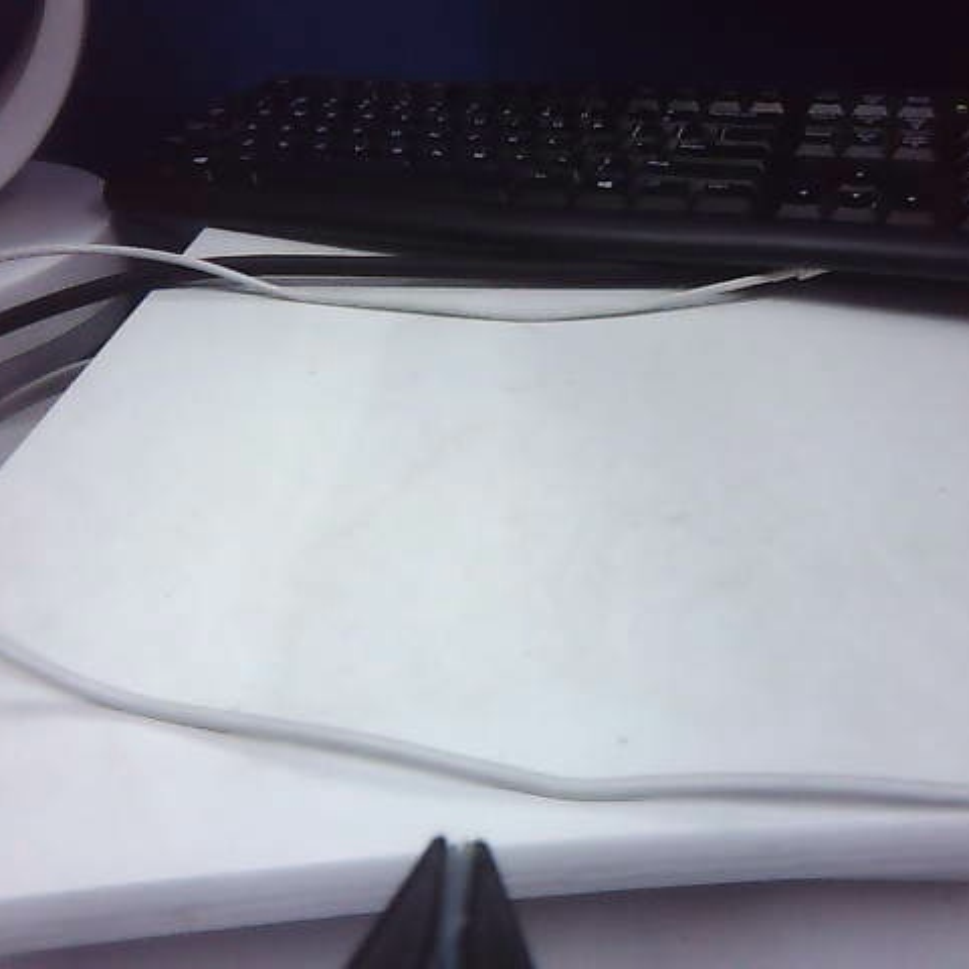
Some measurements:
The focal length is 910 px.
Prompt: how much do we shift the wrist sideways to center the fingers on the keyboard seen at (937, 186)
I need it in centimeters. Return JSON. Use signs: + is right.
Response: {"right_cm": 15.2}

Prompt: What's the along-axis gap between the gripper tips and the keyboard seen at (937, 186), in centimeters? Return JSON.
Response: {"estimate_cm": 29.3}

